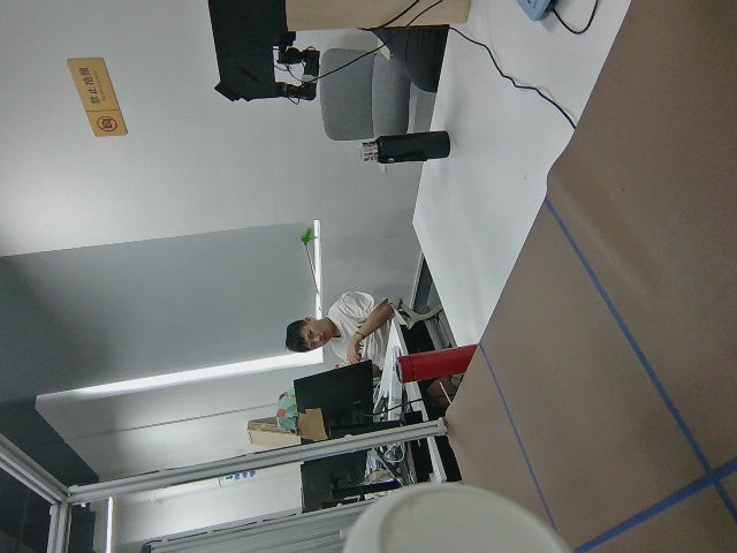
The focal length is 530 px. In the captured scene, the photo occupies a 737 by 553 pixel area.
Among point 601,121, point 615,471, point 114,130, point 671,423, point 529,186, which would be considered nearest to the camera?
point 671,423

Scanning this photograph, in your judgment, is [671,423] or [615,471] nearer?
[671,423]

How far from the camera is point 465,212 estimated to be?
1.31 metres

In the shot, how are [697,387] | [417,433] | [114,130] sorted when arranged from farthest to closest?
[114,130] > [417,433] > [697,387]

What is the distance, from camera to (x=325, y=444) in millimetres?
1292

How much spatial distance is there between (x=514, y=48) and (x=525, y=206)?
29.3cm

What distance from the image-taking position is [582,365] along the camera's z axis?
28.34 inches

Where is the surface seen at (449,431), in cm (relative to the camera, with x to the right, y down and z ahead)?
(20.1, 39.5, 134.4)

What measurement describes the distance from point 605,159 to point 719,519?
1.285 feet

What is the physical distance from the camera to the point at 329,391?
2125 millimetres

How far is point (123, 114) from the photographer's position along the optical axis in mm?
2556

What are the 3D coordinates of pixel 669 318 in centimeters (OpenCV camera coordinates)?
(31.0, 4.5, 55.0)

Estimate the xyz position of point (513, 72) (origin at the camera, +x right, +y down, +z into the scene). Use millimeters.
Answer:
(269, -381, 1000)

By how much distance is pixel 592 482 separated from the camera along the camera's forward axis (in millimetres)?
734

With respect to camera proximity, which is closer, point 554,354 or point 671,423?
point 671,423

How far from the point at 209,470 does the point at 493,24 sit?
1.15 meters

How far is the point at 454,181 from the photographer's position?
1.36 metres

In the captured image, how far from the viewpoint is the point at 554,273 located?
0.76 meters

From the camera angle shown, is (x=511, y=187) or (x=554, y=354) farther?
(x=511, y=187)

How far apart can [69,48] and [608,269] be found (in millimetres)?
2469

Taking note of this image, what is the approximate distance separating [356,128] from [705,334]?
2.27 m

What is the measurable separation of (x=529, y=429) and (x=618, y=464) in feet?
0.79

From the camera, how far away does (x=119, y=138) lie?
265.2 cm
